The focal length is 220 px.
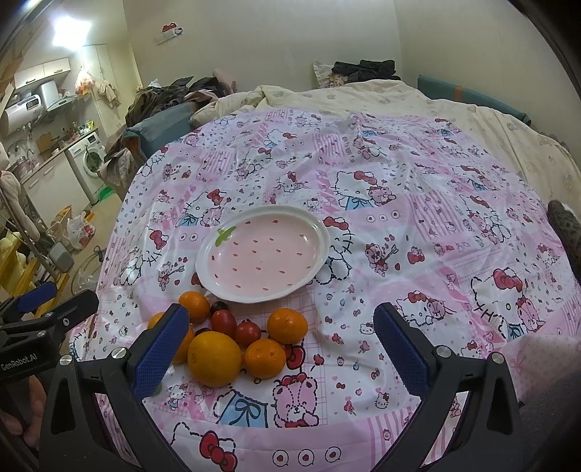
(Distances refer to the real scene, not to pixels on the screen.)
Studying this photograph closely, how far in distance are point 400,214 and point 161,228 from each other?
1.461ft

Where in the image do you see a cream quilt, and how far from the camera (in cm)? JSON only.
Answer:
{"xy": [363, 98], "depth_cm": 98.1}

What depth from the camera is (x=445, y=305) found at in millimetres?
208

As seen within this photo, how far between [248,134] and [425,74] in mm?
1412

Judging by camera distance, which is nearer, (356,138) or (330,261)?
(330,261)

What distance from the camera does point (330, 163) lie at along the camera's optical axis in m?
0.511

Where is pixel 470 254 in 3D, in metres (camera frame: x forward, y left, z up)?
(0.249, -0.284, -0.019)

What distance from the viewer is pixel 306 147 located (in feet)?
1.802

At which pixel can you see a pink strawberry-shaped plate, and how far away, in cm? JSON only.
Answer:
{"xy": [214, 269], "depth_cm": 32.6}

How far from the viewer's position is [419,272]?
27.1 cm

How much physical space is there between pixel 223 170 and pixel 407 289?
51.8 centimetres

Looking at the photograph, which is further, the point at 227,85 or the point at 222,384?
the point at 227,85

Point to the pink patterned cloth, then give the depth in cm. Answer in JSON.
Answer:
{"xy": [399, 218], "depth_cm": 33.0}

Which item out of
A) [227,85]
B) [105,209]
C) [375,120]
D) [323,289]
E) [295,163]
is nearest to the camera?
[323,289]

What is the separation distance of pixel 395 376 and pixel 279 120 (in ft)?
2.617

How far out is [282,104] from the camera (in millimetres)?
832

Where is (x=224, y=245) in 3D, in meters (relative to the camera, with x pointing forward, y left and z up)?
(0.366, 0.095, -0.006)

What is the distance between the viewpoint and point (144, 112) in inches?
29.39

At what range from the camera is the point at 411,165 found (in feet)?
1.304

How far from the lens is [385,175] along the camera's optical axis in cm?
42.6
